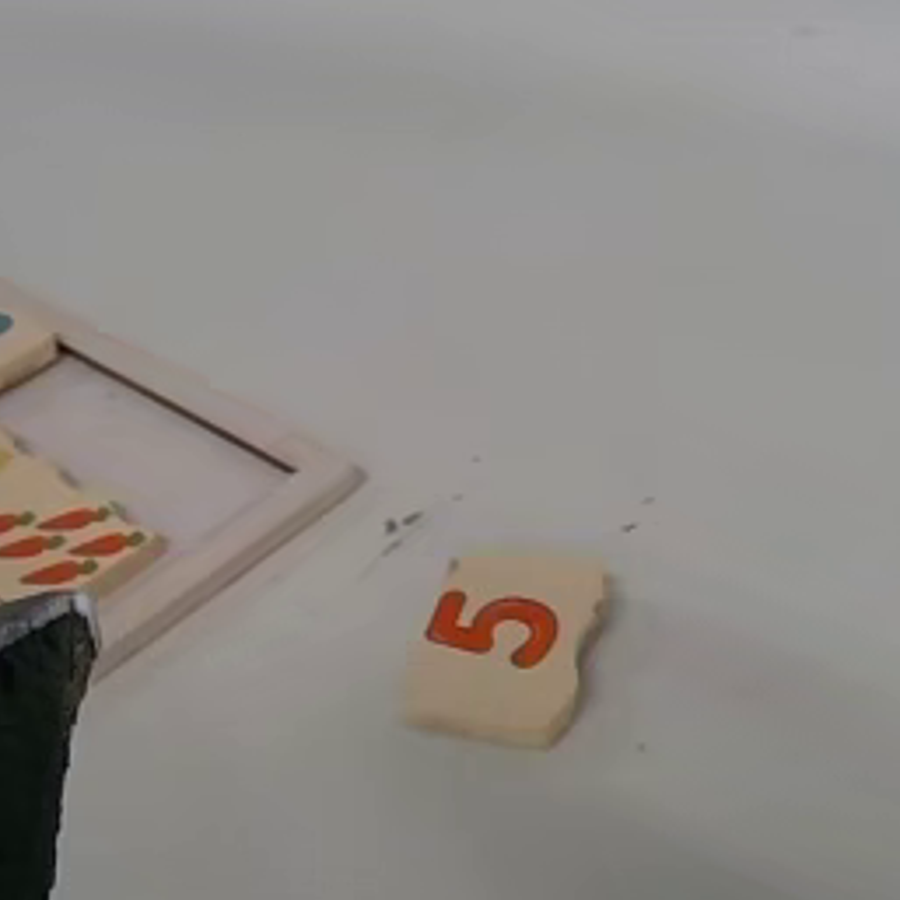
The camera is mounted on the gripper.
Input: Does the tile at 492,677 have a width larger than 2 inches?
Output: No.
